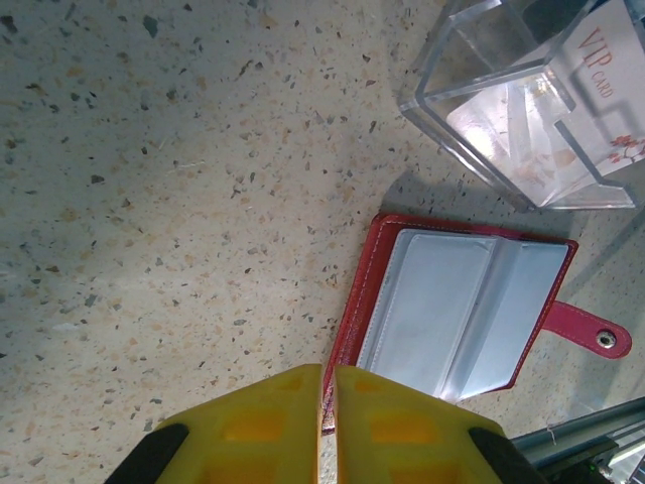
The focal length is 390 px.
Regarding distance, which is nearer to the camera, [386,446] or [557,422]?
[386,446]

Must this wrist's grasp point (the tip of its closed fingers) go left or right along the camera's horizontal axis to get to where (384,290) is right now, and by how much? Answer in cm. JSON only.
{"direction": "right", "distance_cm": 2.4}

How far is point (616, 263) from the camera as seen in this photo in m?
0.284

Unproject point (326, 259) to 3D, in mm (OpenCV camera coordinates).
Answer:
(1, 7, 147)

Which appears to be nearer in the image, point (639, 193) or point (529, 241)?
point (529, 241)

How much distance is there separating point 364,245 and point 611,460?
0.540 metres

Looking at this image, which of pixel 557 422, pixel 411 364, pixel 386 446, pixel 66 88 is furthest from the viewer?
pixel 557 422

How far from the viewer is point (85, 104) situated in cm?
9.3

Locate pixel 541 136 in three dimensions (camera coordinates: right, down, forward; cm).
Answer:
(8.1, -3.9, 14.4)

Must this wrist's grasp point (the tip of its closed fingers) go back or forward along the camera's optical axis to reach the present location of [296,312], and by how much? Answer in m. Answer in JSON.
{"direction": "forward", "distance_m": 0.056}

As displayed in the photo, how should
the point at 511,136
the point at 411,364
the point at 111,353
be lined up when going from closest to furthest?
1. the point at 111,353
2. the point at 511,136
3. the point at 411,364

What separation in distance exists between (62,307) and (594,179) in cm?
20.6

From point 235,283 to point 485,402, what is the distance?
211 mm

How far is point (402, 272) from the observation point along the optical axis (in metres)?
0.157

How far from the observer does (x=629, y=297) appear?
32.4 centimetres

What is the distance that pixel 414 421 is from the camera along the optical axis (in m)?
0.069

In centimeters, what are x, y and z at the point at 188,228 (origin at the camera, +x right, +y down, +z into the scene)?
(-4.0, -0.4, 11.6)

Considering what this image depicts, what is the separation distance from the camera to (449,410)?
0.220 feet

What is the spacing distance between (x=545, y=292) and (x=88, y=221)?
0.754 feet

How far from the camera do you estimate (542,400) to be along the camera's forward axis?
0.313 metres

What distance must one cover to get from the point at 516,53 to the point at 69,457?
0.215m

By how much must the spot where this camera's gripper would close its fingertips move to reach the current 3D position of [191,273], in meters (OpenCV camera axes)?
(-0.042, -0.024, 0.029)

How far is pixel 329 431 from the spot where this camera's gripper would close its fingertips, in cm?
10.6

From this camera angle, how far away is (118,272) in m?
0.111

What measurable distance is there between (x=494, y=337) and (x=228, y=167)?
0.560 ft

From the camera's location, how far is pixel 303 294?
14.8cm
